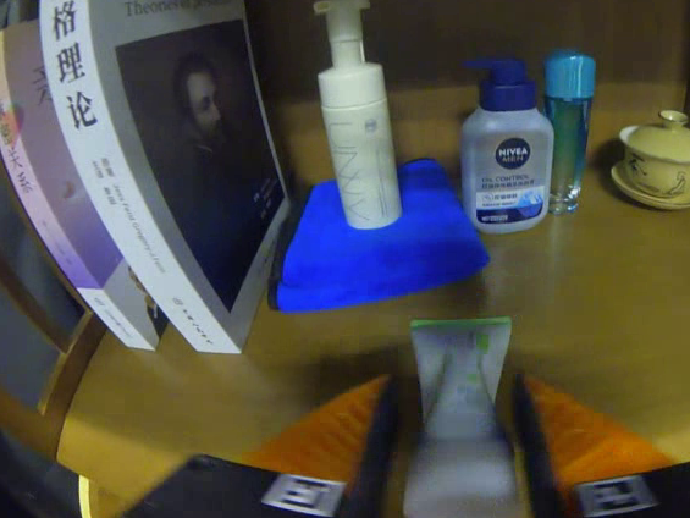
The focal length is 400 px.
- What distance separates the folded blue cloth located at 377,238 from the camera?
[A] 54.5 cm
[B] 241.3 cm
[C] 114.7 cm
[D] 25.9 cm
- D
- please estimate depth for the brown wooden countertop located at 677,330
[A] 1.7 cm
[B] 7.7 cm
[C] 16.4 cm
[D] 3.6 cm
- C
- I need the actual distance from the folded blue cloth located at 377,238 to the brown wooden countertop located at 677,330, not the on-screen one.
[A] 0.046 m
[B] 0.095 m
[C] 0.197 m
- C
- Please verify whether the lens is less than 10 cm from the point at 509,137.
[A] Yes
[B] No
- B
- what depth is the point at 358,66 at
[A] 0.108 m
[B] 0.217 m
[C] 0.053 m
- B
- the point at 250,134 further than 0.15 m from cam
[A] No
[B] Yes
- B
